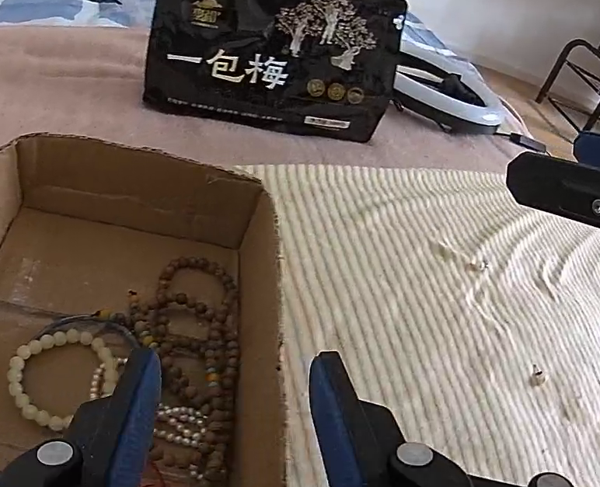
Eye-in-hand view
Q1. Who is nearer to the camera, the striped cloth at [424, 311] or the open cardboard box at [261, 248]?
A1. The open cardboard box

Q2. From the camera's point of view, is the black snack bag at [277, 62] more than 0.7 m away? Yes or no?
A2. No

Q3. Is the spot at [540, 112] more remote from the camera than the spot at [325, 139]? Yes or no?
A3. Yes

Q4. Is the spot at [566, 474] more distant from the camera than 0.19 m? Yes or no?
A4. Yes

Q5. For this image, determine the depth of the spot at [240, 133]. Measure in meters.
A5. ~0.428 m

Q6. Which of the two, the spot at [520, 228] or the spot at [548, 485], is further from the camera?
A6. The spot at [520, 228]

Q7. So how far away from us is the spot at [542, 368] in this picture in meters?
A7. ~0.347 m

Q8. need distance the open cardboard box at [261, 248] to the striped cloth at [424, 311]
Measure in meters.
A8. ~0.143 m

